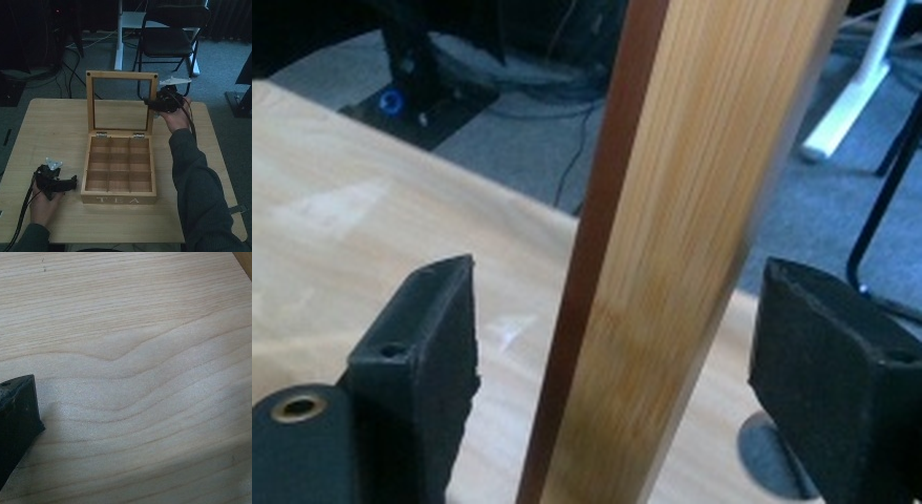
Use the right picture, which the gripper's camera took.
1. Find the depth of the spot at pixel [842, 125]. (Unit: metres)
1.399 metres.
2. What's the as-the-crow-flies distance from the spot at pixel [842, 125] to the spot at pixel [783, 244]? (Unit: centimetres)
38.4 centimetres.
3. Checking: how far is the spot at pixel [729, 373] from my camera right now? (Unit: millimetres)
324 millimetres.
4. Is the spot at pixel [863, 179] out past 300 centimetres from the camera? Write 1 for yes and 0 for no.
0
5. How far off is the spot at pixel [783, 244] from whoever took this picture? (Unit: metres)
1.216 metres.
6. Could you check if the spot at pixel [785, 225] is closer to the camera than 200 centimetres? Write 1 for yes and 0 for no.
1
